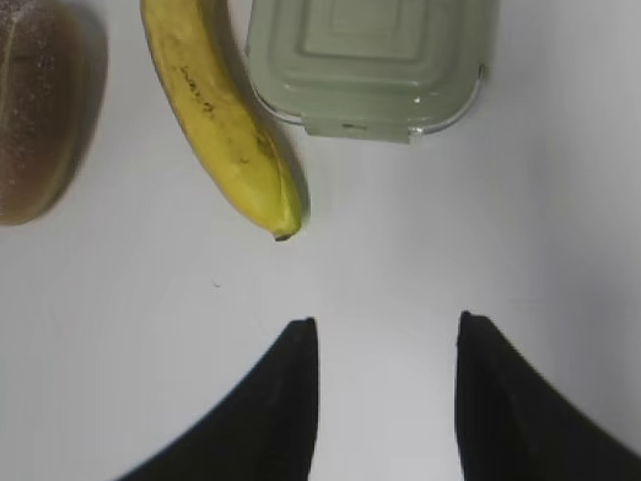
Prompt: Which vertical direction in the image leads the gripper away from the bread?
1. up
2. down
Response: 2

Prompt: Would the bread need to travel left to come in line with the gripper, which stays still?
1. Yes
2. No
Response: 2

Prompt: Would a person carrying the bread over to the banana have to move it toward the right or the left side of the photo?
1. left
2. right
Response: 2

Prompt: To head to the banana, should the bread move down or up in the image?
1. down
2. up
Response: 1

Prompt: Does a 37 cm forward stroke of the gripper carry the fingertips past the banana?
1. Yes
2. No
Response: 1

